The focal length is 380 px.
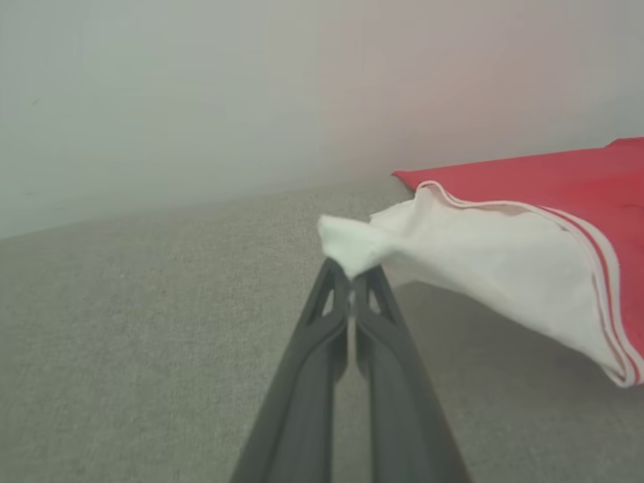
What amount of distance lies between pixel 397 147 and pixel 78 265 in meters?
0.395

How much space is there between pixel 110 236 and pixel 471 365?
0.285m

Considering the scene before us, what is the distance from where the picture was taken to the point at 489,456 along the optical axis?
5.86 inches

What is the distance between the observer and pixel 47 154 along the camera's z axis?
1.577ft

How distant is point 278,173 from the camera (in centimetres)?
52.8

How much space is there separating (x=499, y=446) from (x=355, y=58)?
0.424 meters

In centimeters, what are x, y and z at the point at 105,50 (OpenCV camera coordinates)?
(-22.9, -20.3, 41.6)

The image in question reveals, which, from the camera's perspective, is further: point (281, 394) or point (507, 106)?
point (507, 106)

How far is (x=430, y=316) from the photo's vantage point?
0.207m

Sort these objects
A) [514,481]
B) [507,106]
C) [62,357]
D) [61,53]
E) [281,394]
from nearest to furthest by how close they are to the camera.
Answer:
1. [281,394]
2. [514,481]
3. [62,357]
4. [61,53]
5. [507,106]

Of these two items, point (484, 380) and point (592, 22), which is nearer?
point (484, 380)

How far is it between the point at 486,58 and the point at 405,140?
0.144 m

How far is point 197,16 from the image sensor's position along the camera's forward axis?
40.4 centimetres

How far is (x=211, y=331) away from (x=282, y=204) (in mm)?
138

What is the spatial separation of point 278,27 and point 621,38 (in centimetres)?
45.5

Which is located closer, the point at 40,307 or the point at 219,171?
the point at 40,307

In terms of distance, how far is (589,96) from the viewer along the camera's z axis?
1.649 feet

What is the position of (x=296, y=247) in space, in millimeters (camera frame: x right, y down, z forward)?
(-18, 4, 272)

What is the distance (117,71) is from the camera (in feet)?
1.411

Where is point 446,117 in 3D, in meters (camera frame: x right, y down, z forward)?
(0.169, -0.172, 0.501)

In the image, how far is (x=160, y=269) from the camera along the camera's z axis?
0.272 meters

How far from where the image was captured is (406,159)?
0.535m

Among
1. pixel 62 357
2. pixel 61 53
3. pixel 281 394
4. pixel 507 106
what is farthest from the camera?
pixel 507 106
